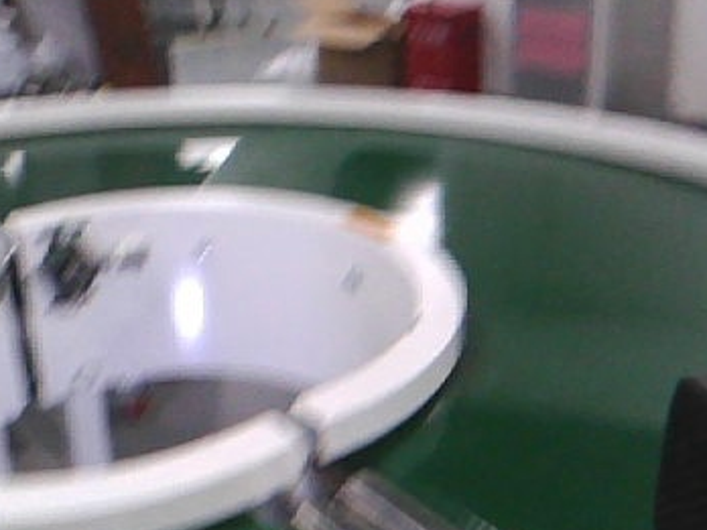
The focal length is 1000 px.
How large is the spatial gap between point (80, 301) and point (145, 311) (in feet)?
0.254

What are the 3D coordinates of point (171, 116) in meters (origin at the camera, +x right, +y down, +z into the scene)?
(-0.299, -0.244, 1.629)

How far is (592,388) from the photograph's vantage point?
83.6 cm

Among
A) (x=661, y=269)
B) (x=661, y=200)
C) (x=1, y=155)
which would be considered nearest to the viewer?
(x=661, y=269)

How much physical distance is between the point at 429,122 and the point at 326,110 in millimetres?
174

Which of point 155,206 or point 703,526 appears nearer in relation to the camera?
point 703,526

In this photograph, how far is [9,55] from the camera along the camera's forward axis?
2001mm

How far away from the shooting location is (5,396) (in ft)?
3.699

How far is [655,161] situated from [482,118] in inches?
11.01

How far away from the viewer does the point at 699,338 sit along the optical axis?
3.008 ft

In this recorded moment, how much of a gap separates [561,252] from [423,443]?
41.0 cm

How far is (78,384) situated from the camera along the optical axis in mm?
1188

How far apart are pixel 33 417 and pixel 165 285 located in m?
0.215

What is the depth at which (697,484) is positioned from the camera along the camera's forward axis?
0.123 m

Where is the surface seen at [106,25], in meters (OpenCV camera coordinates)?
(-0.502, -0.489, 2.003)

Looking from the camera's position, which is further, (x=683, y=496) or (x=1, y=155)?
(x=1, y=155)

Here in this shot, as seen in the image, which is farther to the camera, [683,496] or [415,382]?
[415,382]

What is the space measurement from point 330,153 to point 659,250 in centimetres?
53.0

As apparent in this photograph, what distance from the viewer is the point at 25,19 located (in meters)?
2.303

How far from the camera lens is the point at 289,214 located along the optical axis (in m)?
1.122

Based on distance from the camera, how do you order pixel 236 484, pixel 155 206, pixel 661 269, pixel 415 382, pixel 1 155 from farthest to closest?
pixel 1 155 > pixel 155 206 > pixel 661 269 > pixel 415 382 > pixel 236 484

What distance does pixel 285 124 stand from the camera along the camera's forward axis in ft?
5.310

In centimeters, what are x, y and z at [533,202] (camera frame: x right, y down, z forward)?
(22.3, -7.9, 125.9)
